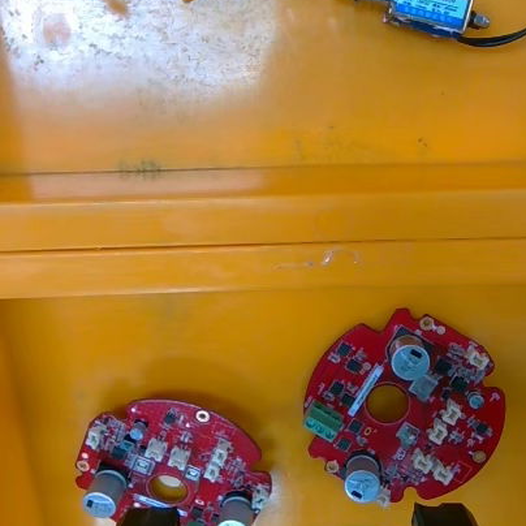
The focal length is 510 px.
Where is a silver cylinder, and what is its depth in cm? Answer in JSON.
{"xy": [103, 496], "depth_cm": 23.2}
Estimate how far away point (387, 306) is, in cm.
23.4
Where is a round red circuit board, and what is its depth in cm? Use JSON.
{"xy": [202, 456], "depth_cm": 23.8}
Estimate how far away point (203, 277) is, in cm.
16.3
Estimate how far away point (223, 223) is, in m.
0.16
